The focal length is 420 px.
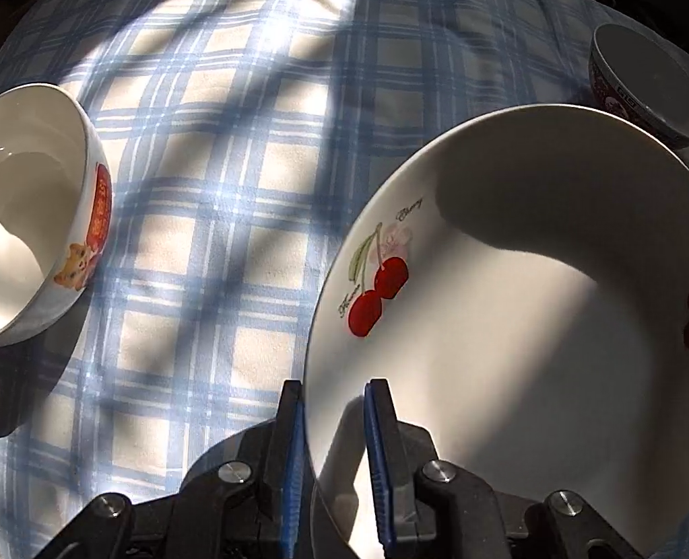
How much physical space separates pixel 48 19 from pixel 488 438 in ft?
1.57

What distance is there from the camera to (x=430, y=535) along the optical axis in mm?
65

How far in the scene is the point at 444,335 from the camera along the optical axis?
0.15 meters

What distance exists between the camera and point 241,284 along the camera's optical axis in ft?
0.66

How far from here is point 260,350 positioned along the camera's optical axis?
0.639 feet

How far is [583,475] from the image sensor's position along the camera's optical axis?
0.442 feet

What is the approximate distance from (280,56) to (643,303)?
0.25m

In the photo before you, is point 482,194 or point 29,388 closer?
point 482,194

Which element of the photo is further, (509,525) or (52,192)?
(52,192)

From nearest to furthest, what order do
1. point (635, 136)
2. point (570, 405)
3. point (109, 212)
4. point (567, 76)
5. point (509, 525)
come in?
point (509, 525) → point (635, 136) → point (570, 405) → point (109, 212) → point (567, 76)

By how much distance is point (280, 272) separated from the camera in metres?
0.20

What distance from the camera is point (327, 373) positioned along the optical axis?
0.12m

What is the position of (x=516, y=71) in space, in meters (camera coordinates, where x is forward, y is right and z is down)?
(0.258, 0.125, -0.152)

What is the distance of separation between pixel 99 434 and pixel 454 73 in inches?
11.89

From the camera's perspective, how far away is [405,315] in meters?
0.15

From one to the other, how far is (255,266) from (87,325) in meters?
0.10

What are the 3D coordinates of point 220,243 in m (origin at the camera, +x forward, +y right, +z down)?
(0.204, -0.063, -0.018)

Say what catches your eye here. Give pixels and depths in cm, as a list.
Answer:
- white cherry-print plate (532, 319): 15.2 cm
- blue checked tablecloth (222, 171): 21.3 cm
